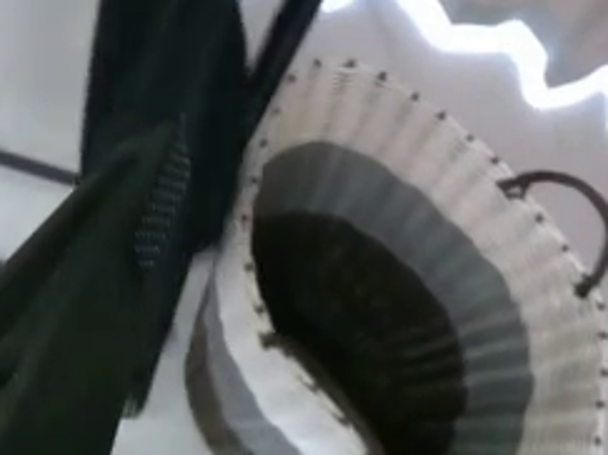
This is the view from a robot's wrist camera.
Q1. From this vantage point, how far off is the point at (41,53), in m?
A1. Estimated at 1.202 m.

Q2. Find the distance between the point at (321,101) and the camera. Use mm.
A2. 872 mm.

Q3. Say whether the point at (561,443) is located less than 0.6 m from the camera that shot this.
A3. no

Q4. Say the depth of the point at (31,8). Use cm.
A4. About 121.2 cm.

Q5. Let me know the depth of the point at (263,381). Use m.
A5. Estimated at 0.769 m.

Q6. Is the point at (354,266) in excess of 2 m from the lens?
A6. no

